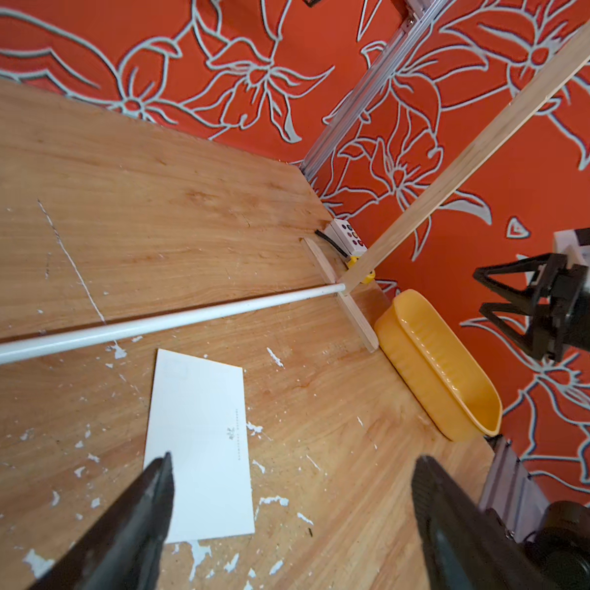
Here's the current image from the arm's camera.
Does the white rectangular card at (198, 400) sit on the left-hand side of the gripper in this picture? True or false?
True.
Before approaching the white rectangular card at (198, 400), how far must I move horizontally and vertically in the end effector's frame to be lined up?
90 mm left; 143 mm down.
